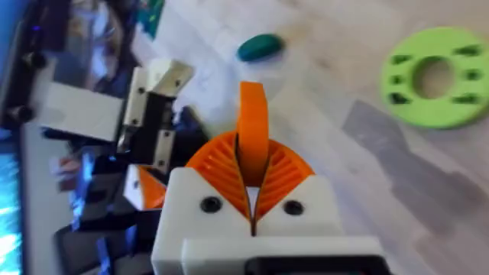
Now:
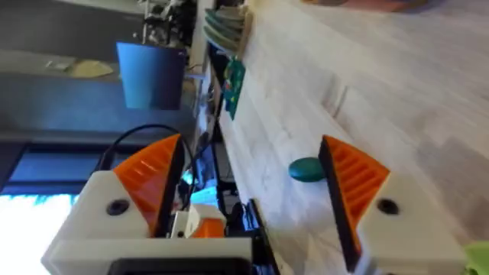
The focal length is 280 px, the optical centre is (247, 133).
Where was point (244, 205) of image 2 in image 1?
[178, 114]
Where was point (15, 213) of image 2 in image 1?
out of view
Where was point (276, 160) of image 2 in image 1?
[217, 58]
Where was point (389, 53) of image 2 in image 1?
out of view
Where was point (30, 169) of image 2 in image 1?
out of view
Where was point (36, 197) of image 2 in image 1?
out of view
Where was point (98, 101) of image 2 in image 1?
out of view
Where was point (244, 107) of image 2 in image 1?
[171, 23]
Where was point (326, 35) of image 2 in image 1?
out of view
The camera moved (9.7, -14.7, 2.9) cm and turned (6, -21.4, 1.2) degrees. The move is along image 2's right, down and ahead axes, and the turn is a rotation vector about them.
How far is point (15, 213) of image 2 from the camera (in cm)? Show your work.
Match in image 1: out of view, so can't triangulate
Depth by eye ≈ 199.4 cm
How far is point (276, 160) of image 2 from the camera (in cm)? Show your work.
Match in image 1: (217, 58)
Lens distortion: small
Corrected for the turn = (217, 58) rotated by (-6, 21.4, -1.2) degrees = (322, 87)
Parallax in y = 87 − 160 = -73 px
Pixels from centre = 87 − 133 = -46 px
Depth = (focal length × move down − pixels from centre × move ahead) / parallax = (280 × (-14.7) − (-46) × 2.9) / (-73) = (-4116 − (-133.4)) / (-73) = -3982.6 / (-73) = 54.6 cm
